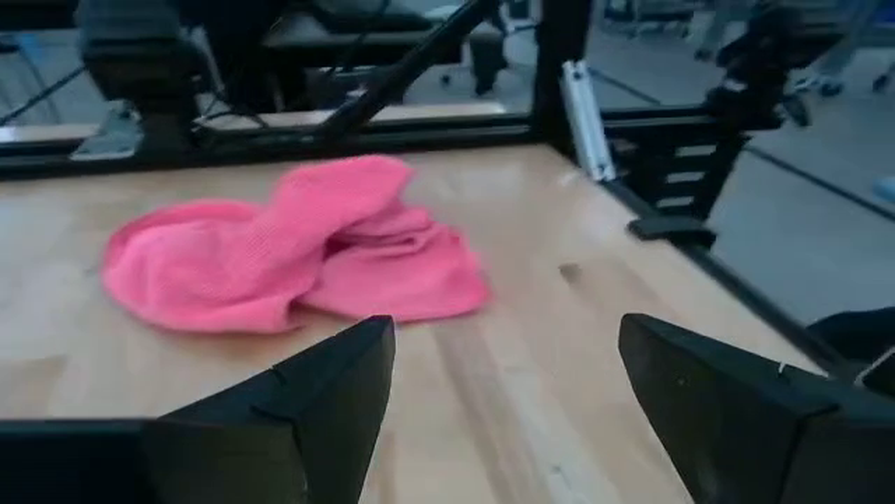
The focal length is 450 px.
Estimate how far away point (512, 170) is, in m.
0.43
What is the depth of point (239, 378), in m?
0.24
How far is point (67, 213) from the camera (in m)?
0.37
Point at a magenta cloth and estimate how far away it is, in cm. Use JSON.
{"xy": [216, 263], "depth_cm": 27.1}
